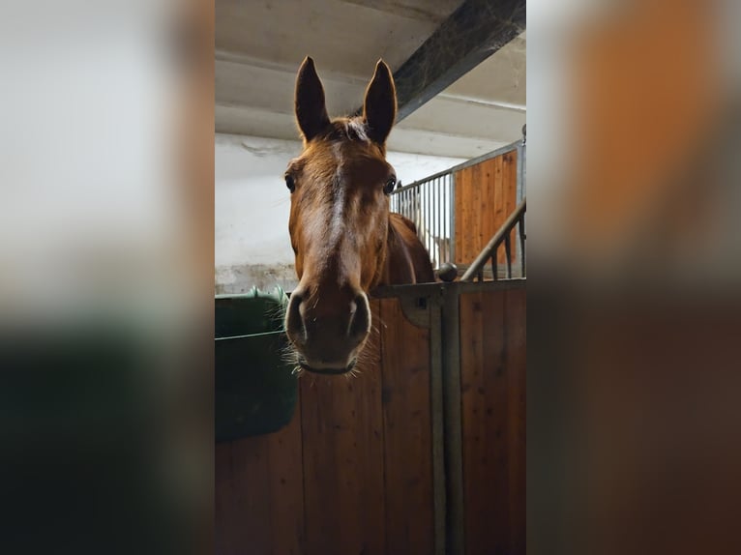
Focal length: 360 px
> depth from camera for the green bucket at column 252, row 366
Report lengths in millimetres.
It's about 794 mm away.
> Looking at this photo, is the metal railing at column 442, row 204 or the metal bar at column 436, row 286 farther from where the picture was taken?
The farther one is the metal railing.
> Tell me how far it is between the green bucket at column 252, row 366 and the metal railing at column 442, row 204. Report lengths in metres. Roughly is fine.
Close to 1.88 m.
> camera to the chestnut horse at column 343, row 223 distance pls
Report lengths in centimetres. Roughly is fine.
That's 76 cm.
